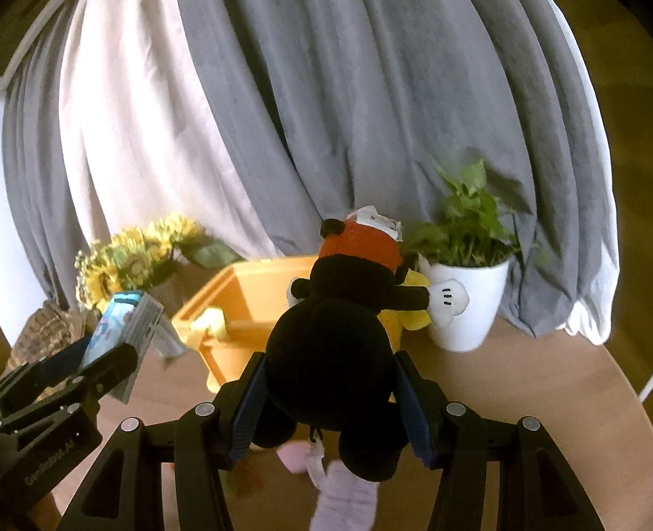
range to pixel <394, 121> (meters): 0.361
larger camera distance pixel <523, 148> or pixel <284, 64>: pixel <284, 64>
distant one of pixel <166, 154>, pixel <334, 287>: pixel <166, 154>
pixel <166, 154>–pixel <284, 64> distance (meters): 0.280
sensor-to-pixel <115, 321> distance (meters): 0.129
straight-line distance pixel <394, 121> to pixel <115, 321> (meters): 0.416
